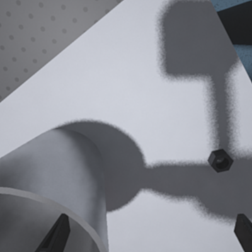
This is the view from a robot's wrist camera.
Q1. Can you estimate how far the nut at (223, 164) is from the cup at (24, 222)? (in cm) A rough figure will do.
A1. 16 centimeters

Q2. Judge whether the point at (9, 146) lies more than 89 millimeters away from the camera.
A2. Yep

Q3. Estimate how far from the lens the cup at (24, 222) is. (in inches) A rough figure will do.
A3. 6 inches

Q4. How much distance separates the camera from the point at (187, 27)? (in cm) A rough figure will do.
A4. 13 centimeters

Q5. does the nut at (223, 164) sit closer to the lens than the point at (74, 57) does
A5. Nope

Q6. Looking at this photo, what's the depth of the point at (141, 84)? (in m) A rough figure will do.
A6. 0.15 meters

